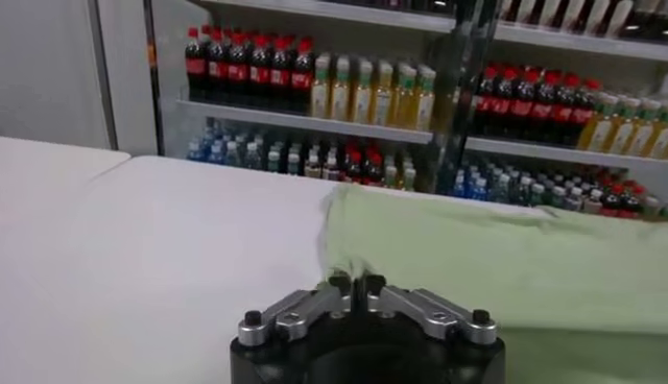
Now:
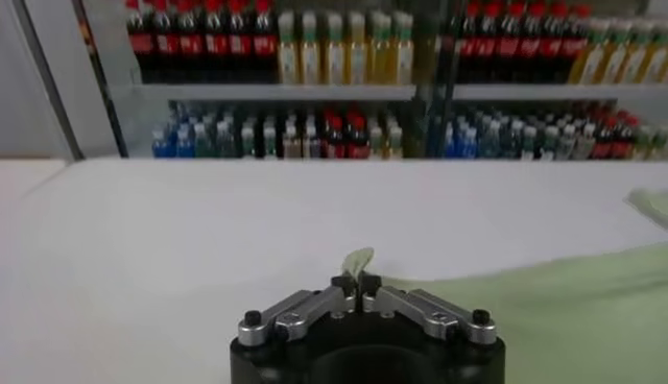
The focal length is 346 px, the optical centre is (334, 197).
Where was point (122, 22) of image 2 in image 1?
[182, 46]
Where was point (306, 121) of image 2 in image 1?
[328, 152]
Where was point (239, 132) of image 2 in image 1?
[266, 153]
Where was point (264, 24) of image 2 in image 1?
[303, 62]
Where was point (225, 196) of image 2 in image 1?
[253, 198]
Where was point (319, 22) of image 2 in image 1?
[352, 66]
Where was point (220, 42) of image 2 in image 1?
[262, 73]
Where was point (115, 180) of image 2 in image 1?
[166, 173]
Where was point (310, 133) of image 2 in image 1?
[331, 163]
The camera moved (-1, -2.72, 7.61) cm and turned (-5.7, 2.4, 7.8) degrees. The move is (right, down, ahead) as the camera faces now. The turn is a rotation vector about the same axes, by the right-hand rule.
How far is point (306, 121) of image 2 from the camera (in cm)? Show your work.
Same point in image 1: (328, 152)
Lens distortion: small
With the camera's turn undone = (328, 152) rotated by (5.7, -2.4, -7.8) degrees = (305, 119)
Parallax in y = 119 − 121 = -2 px, too small to triangulate
Estimated depth ≈ 124.3 cm
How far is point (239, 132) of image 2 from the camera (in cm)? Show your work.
Same point in image 1: (266, 153)
Lens distortion: small
With the camera's turn undone = (266, 153) rotated by (5.7, -2.4, -7.8) degrees = (242, 128)
Parallax in y = 128 − 132 = -4 px, too small to triangulate
Estimated depth ≈ 118.8 cm
